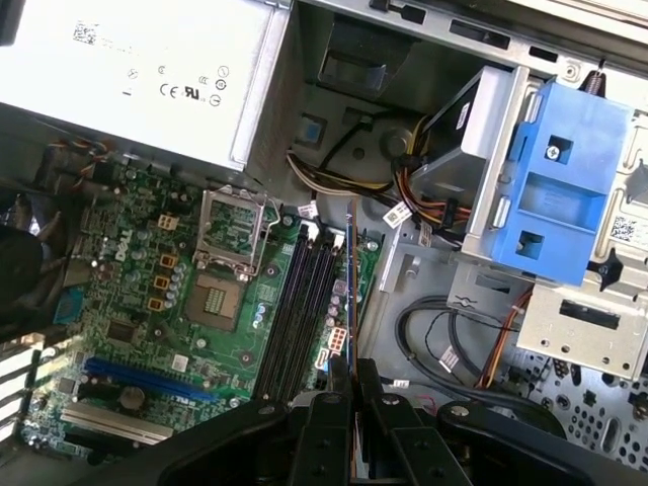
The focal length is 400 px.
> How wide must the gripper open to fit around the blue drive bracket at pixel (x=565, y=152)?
About 43 millimeters
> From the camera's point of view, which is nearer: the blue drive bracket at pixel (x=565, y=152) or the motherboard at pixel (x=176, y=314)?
The blue drive bracket
